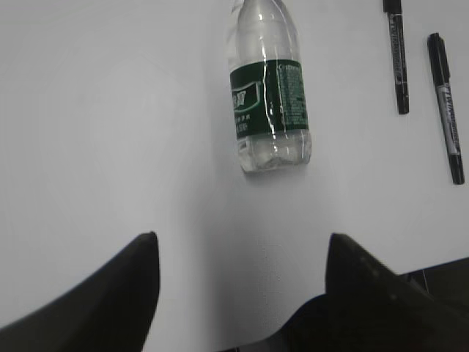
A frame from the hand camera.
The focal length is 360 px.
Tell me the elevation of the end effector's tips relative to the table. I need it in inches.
Roughly 7.8 in
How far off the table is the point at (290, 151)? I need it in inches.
Roughly 2.0 in
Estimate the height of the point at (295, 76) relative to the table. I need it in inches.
Roughly 2.0 in
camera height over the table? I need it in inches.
Roughly 12.5 in
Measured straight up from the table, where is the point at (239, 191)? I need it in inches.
Roughly 0.0 in
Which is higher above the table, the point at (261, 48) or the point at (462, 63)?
The point at (261, 48)
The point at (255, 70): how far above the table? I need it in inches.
Roughly 2.2 in
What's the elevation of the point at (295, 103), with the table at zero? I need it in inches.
Roughly 2.1 in
